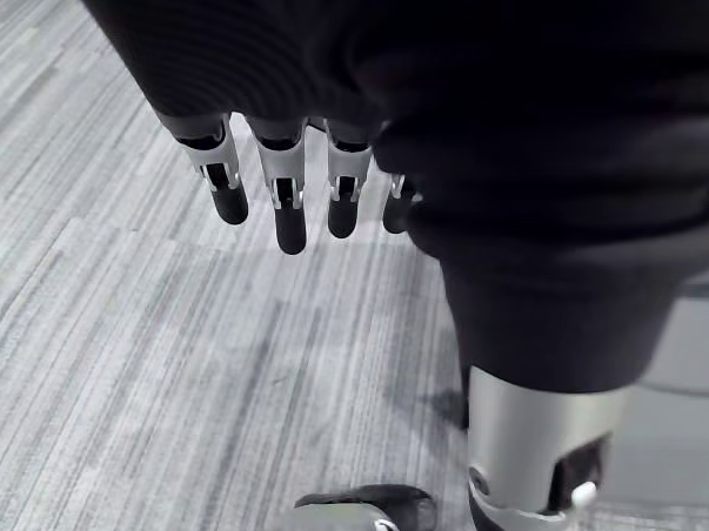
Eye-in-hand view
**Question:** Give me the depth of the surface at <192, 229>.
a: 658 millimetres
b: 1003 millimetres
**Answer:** a

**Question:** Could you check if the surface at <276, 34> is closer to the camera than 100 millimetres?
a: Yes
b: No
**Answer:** a

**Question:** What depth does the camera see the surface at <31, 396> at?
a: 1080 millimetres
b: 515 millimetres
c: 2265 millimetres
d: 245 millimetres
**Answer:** b

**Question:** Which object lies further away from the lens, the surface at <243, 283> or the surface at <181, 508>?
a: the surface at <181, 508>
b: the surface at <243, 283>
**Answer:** b

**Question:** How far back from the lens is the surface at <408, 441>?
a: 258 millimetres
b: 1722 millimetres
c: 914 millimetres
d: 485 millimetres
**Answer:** d

